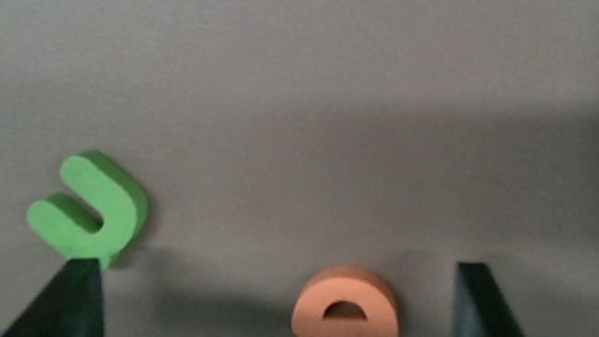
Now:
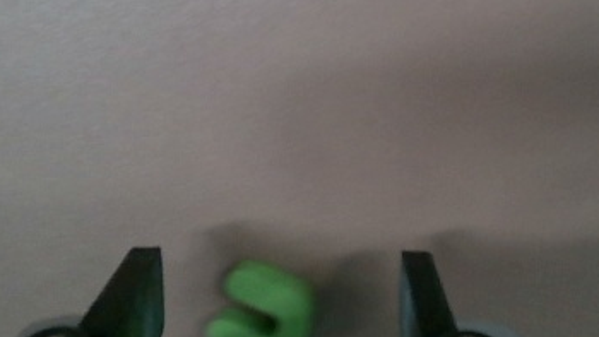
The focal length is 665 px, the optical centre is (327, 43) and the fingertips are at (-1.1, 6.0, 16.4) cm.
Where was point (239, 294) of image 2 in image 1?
[73, 183]
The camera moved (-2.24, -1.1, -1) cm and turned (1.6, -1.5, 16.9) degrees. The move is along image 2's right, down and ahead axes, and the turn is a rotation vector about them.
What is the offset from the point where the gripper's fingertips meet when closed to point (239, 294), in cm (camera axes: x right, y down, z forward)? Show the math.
In image 1: (73, 183)
Lens distortion: small
Corrected for the turn = (73, 183) rotated by (-1.6, 1.5, -16.9) degrees = (145, 266)
Shift in x = 145 − 239 = -94 px
Pixels from centre = 145 − 327 = -182 px
Depth = (focal length × move right − pixels from centre × move ahead) / shift = (665 × (-2.24) − (-182) × (-1)) / (-94) = (-1489.6 − 182) / (-94) = -1671.6 / (-94) = 17.8 cm
Right of the camera = (x − centre x) × depth / focal length = (239 − 327) × 17.8 / 665 = -2.4 cm
Down from the camera = (y − centre y) × depth / focal length = (294 − 43) × 17.8 / 665 = 6.7 cm
From the fingertips = (right, down, depth) − fingertips = (-2.4, 6.7, 17.8) − (-1.1, 6.0, 16.4) = (-1.3, 0.7, 1.4) cm
Is that point where the fingertips would close? maybe
